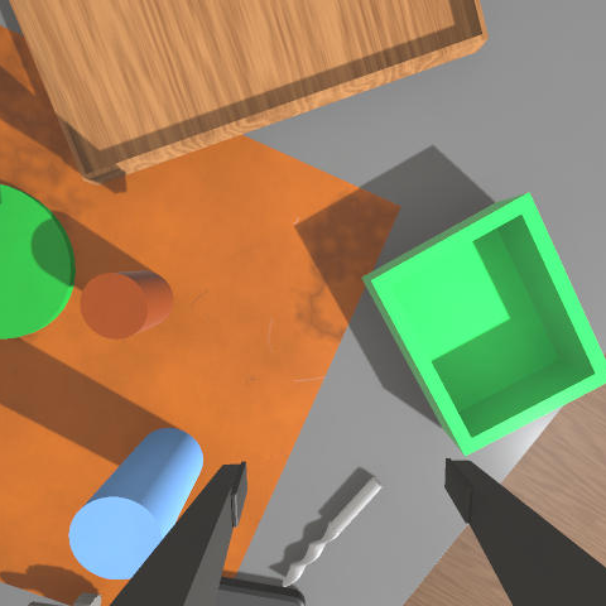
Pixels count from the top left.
hand lateral shift for the spot at (263, 124): 3.6 cm to the left
the cylinder at (136, 505) from gripper fingertips: 10.2 cm
the tray at (490, 323) left/right of gripper: right
fingertip-to-cylinder at (125, 303) displacement: 10.0 cm to the left, 4.3 cm up, 6.6 cm forward
